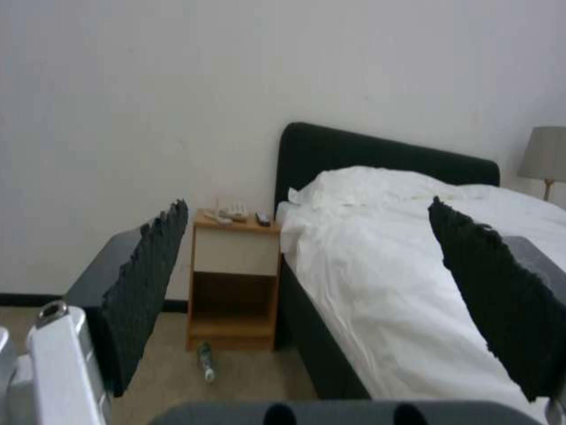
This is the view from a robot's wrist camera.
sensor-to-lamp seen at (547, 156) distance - 1.74 m
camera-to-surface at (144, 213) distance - 1.48 m
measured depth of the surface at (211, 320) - 1.36 m
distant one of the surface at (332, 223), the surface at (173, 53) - the surface at (173, 53)
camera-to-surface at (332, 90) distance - 1.61 m
